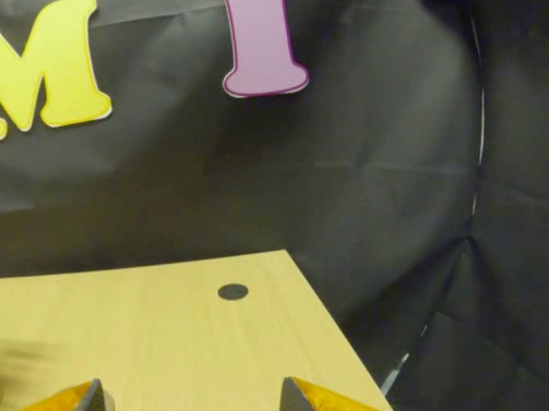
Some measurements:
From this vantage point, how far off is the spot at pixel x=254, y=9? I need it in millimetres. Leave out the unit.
623
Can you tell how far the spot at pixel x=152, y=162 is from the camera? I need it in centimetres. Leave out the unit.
68.7
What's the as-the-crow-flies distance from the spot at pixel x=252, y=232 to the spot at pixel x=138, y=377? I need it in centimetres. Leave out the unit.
46.1
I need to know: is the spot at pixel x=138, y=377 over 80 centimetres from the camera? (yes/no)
No.
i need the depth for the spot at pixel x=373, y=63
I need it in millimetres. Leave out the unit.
701
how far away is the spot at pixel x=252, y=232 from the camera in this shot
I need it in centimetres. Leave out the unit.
77.9
